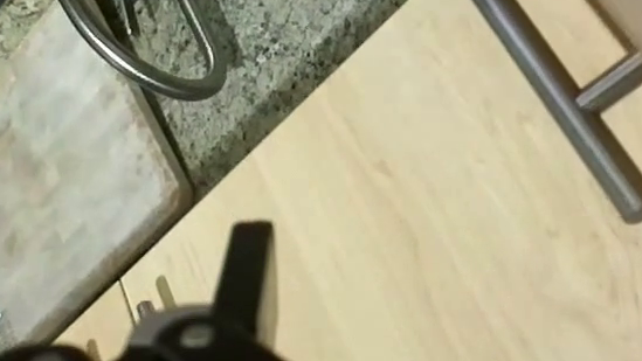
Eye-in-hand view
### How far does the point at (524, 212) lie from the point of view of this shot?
About 0.471 m from the camera.

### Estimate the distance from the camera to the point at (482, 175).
Estimated at 0.491 m.

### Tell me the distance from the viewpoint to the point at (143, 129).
Approximately 1.108 m.

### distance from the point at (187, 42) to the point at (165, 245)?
Approximately 0.549 m.

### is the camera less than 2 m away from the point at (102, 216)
Yes.

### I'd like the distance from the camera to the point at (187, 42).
It's 1.146 m away.

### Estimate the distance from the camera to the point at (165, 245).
Approximately 0.653 m.

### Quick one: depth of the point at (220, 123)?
About 1.104 m.

